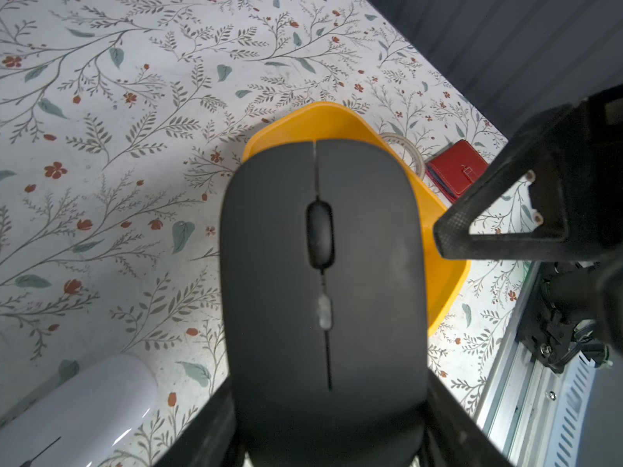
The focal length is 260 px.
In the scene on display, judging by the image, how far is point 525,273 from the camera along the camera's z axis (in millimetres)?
374

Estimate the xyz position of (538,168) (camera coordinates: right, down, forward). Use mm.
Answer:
(104, -28, 112)

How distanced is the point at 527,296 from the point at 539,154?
0.355 metres

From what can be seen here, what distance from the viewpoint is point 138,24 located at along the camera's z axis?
1.159 ft

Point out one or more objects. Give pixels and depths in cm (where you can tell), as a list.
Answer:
- red wallet [459,165]: 39.4 cm
- white mouse [64,412]: 18.6 cm
- storage box [442,282]
- black mouse [322,282]: 6.5 cm

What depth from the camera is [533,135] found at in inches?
4.10

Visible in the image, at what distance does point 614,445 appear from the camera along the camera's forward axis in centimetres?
30.3

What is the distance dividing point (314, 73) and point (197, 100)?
0.606 ft

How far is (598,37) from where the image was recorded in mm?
405

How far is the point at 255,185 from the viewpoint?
0.227ft

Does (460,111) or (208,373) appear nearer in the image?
(208,373)

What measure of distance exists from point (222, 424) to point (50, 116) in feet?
1.160

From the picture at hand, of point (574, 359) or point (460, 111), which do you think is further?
point (460, 111)

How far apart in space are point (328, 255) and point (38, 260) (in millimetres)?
285

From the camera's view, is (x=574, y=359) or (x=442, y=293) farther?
(x=574, y=359)

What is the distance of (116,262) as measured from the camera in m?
0.248

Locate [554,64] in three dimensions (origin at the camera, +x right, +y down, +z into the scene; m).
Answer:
(0.452, -0.296, 0.455)

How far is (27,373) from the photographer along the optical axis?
0.679 feet
